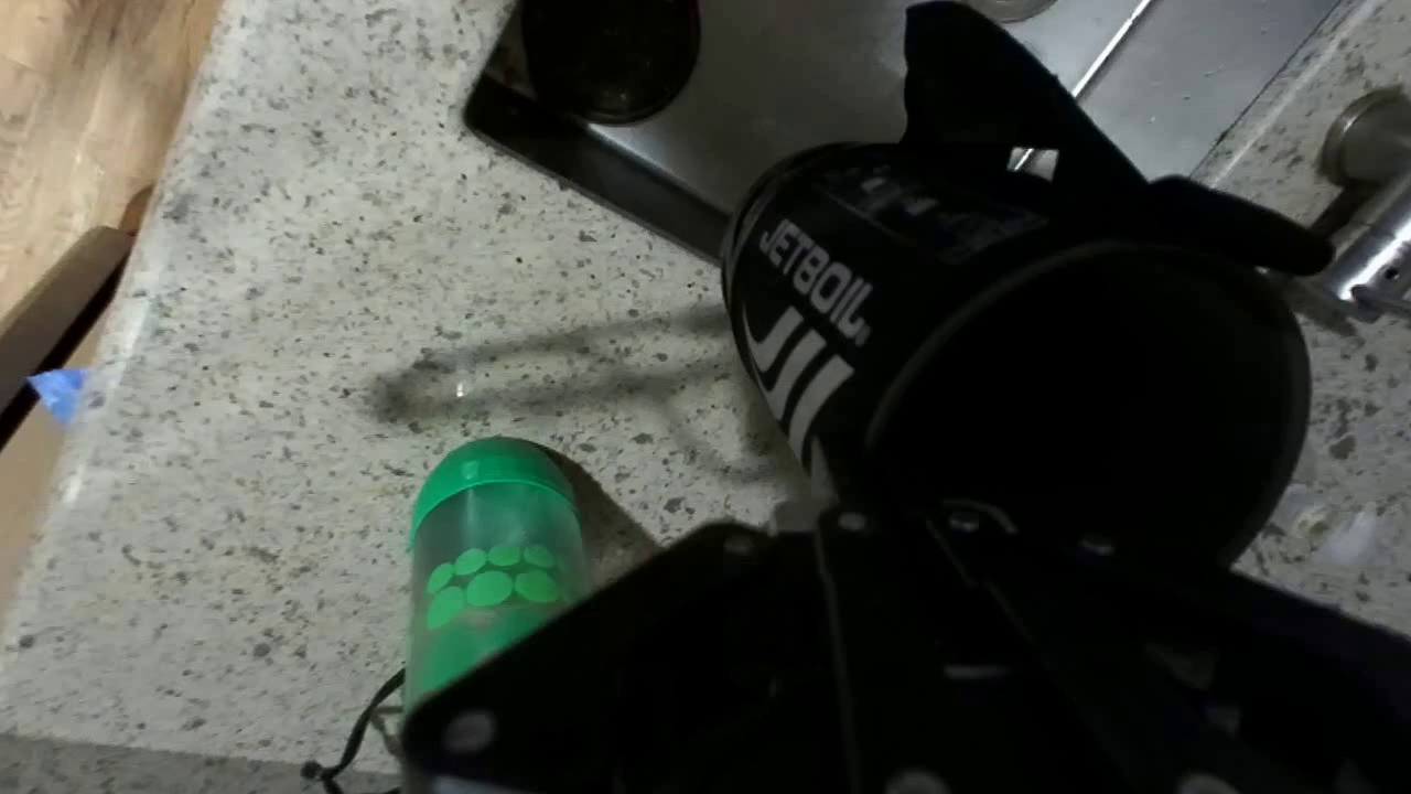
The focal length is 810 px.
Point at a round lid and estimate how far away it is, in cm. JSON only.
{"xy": [497, 459], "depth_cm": 41.7}
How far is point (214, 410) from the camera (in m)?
0.398
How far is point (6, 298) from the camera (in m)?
1.200
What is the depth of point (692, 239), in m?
0.443
